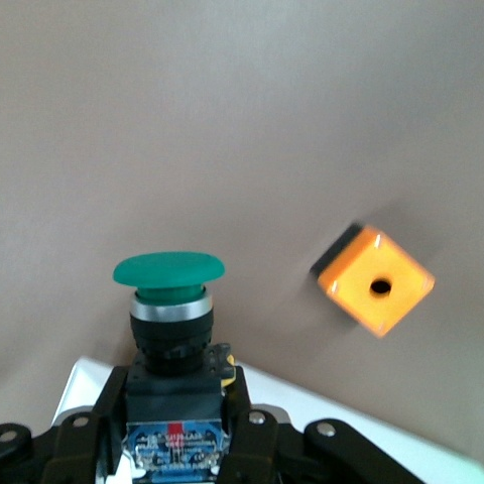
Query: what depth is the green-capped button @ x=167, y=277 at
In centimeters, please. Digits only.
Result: 13.3
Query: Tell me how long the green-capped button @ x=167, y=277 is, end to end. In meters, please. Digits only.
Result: 0.036
